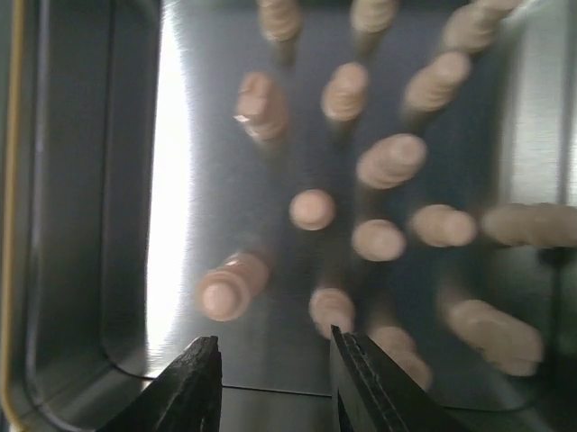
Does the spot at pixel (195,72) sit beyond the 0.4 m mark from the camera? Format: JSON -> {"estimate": false}
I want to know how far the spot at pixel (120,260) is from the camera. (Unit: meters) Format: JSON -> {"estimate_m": 0.160}
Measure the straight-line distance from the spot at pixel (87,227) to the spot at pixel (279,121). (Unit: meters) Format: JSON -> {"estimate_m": 0.085}
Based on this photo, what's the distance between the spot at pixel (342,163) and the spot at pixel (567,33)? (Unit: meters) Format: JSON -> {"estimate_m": 0.097}
